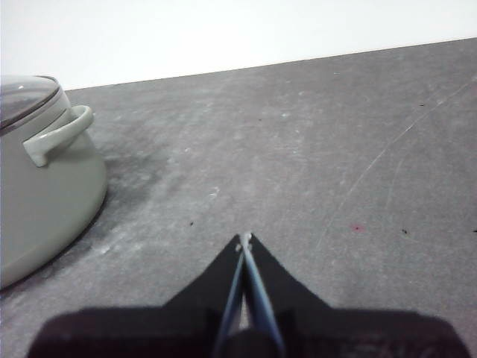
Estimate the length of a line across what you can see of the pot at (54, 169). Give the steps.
Real size ≈ 18.7 cm
Edges: (53, 78), (53, 256)
Size in pixels = 256 − 78 = 178 px
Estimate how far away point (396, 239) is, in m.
0.274
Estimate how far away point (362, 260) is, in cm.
26.3
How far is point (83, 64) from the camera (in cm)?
86.0
